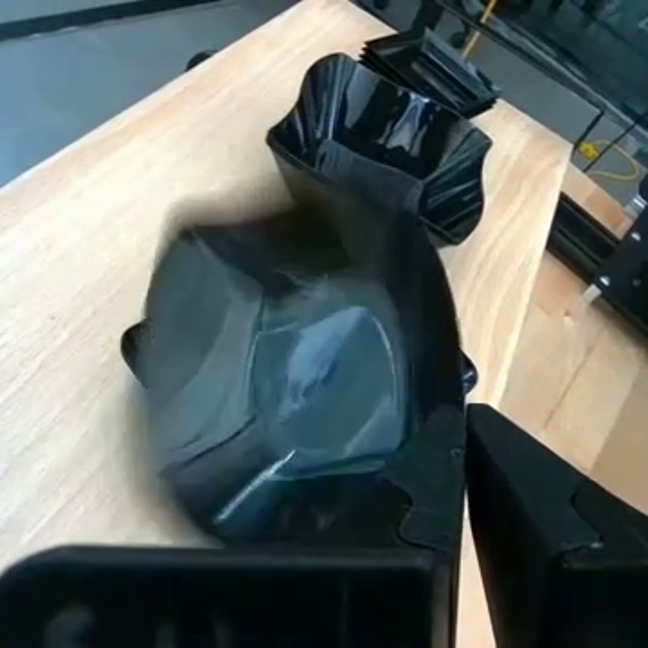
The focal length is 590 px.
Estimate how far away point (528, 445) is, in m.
0.086
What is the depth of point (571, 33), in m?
3.301
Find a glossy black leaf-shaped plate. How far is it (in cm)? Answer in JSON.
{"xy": [368, 141], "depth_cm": 25.6}
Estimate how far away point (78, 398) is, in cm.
16.9
